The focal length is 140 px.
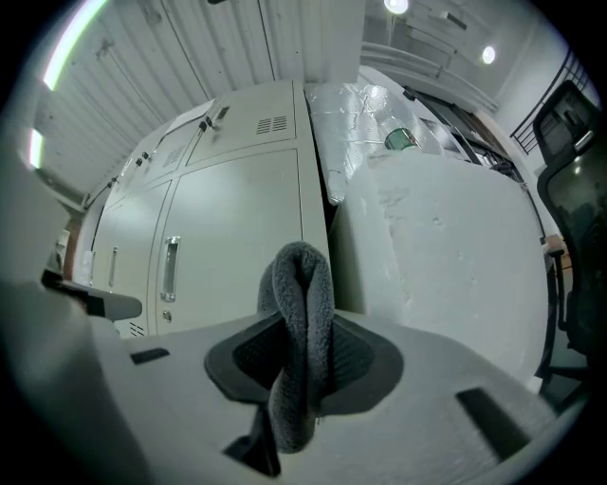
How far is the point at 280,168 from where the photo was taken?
22.0 cm

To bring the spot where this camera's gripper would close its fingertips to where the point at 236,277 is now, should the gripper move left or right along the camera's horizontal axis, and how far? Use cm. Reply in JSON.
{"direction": "left", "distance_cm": 8.1}

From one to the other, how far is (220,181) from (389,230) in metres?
0.27

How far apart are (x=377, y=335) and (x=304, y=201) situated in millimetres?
176

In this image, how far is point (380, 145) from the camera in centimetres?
30.6

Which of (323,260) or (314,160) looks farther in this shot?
(314,160)

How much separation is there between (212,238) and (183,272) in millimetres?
75

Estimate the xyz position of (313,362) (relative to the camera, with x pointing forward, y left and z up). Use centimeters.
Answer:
(7.5, -0.6, -7.9)

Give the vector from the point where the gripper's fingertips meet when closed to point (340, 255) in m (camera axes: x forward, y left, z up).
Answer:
(0.132, -0.070, 0.026)

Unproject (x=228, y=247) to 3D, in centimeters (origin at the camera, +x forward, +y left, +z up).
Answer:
(18.7, 10.7, -1.2)

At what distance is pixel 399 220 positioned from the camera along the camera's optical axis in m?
0.12

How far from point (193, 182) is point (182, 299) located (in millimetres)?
219

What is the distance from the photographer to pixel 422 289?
0.10 meters

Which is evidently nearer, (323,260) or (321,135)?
(323,260)

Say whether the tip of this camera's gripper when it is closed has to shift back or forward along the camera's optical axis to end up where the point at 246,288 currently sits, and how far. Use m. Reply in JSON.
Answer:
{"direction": "forward", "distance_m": 0.063}

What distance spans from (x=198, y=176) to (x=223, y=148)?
3.25 inches

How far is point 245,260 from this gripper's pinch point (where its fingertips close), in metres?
0.10

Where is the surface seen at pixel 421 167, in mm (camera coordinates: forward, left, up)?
(129, -138, 85)

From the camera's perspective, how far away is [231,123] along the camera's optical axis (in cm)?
28.7

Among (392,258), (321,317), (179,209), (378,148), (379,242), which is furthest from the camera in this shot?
(378,148)

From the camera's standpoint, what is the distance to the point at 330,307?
0.291 ft

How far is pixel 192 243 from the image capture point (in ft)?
0.64

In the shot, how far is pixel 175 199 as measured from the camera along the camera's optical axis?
227 millimetres

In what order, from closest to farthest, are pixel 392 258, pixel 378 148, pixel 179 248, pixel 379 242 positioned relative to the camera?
pixel 392 258
pixel 379 242
pixel 179 248
pixel 378 148

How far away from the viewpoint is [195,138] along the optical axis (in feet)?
0.95

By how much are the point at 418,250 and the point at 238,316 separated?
0.689 ft
